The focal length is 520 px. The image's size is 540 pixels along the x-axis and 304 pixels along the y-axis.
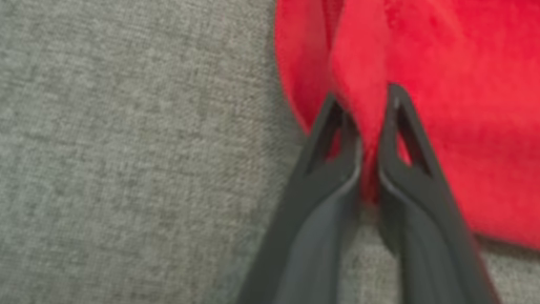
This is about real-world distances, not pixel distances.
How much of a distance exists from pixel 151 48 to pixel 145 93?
0.011 m

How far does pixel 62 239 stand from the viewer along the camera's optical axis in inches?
3.73

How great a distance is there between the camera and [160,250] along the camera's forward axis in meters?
0.097

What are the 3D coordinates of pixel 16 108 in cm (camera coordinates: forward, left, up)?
(10.1, 4.6, 0.8)

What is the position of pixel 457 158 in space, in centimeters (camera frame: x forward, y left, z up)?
(11.6, -4.4, -0.1)

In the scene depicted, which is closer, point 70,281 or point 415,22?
point 70,281

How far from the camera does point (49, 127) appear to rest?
10.1 centimetres

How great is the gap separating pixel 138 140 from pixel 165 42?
0.023 meters

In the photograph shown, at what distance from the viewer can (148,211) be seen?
0.325ft

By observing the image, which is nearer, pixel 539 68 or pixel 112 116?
pixel 112 116

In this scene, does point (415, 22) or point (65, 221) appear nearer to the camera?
point (65, 221)

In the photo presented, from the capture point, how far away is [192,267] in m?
0.097

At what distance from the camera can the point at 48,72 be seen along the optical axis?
105 millimetres

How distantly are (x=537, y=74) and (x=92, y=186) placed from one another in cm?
11.3

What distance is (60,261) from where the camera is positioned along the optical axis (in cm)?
9.3

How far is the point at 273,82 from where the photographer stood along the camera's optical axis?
0.373ft

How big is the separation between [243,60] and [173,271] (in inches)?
1.82

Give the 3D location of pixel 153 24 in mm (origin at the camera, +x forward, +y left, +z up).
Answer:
(113, 25, 28)

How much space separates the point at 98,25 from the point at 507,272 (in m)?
0.104

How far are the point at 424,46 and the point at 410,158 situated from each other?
0.048 metres

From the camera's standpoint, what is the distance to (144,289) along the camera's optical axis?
0.094m
